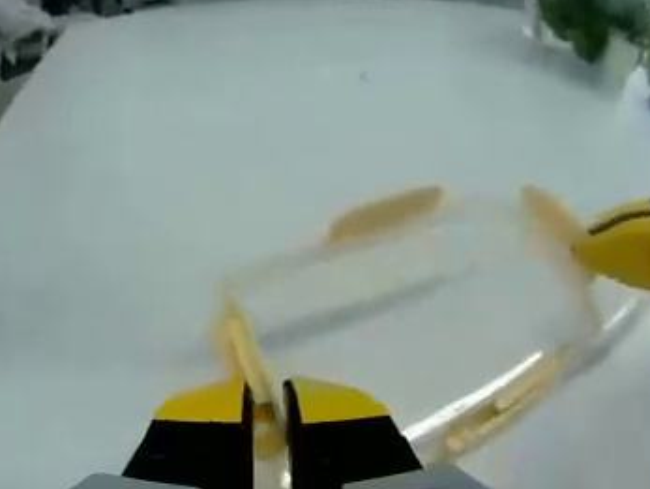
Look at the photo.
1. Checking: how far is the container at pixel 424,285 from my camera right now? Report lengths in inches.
10.2 inches
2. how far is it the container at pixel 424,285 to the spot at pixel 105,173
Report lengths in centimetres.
28.8 centimetres
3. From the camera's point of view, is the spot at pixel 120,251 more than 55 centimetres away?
no
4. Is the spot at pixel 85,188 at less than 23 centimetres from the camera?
no
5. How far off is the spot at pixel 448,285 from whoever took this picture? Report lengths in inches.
10.3 inches
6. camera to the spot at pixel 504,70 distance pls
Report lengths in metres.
0.600 metres
